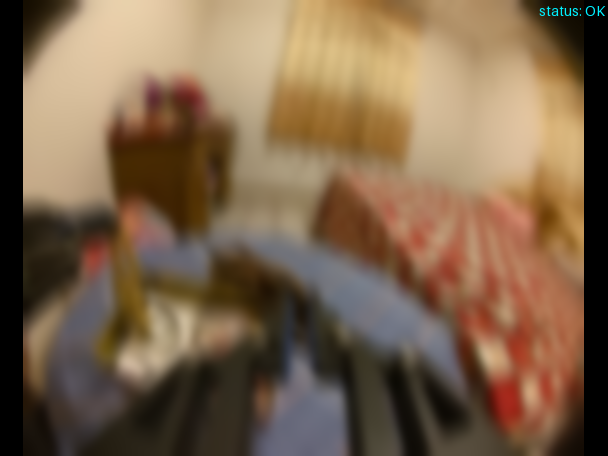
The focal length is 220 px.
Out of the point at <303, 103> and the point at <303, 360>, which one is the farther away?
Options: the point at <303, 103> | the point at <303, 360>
the point at <303, 103>
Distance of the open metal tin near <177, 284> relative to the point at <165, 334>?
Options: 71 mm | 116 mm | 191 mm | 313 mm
71 mm
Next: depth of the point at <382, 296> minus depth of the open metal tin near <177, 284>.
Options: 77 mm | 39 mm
77 mm
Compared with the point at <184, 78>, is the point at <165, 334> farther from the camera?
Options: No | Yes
No
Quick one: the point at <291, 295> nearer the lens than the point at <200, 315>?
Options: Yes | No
Yes
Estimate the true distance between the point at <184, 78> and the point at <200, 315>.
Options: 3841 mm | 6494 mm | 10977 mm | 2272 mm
2272 mm
